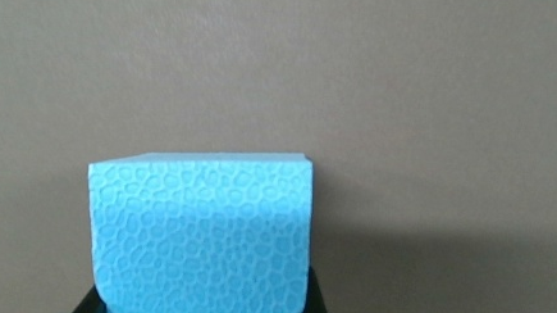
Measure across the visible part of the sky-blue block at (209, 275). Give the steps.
Actual size ≈ 5.5 cm
Endpoints: (95, 275), (306, 275)
Apparent size = 306 - 95 = 211 px
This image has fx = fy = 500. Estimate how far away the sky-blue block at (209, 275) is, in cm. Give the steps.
Distance from the camera = focal length · actual size / apparent size = 500 · 5.5 / 211 = 13.0 cm
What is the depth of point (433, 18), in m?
0.19
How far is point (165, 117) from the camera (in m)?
0.20
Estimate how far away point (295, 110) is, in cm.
19.5
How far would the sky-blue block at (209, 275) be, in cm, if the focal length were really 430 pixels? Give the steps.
Distance from the camera = focal length · actual size / apparent size = 430 · 5.5 / 211 = 11.2 cm
